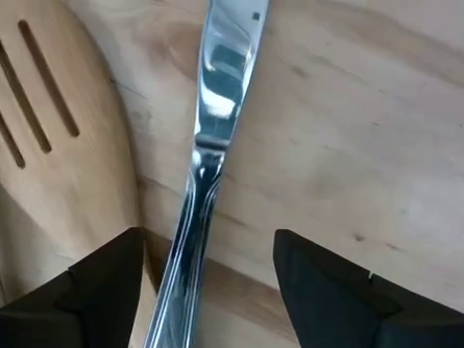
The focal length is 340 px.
With x increasing to the right across the image, is the x-coordinate of the silvery metal knife located at x=203, y=177 less than that of the brown wooden slotted spatula located at x=42, y=134? -> No.
Looking at this photo, which side of the silvery metal knife located at x=203, y=177 holds the brown wooden slotted spatula located at x=42, y=134, right or left? -> Left.
